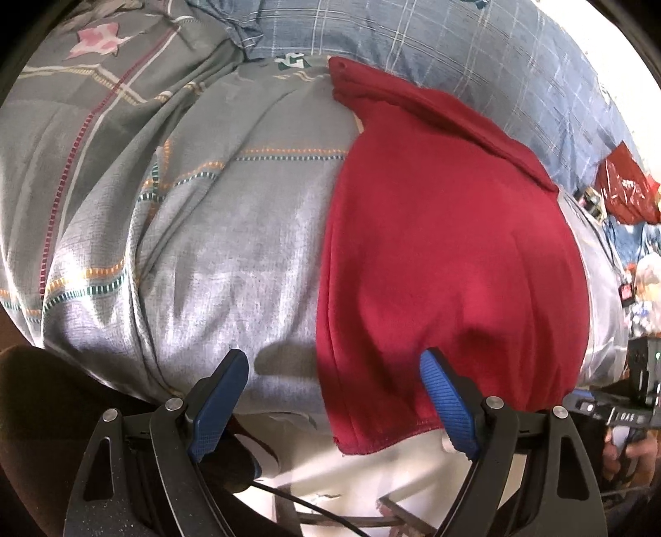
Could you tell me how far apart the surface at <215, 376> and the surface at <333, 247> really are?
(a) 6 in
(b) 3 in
b
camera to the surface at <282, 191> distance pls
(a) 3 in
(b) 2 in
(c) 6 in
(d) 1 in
c
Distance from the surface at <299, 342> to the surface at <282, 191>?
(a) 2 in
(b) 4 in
b
